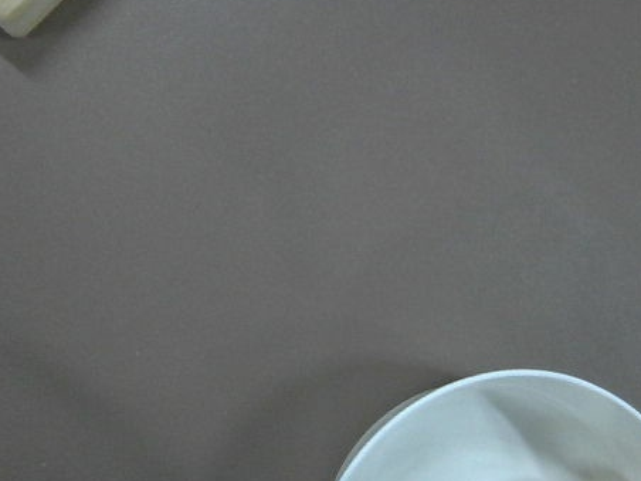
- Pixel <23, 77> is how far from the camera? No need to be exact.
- Roughly 21 cm.
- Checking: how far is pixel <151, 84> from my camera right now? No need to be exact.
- Estimated at 22 cm.
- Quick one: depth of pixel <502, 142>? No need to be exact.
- It's roughly 23 cm from the lens.
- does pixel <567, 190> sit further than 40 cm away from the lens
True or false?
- False
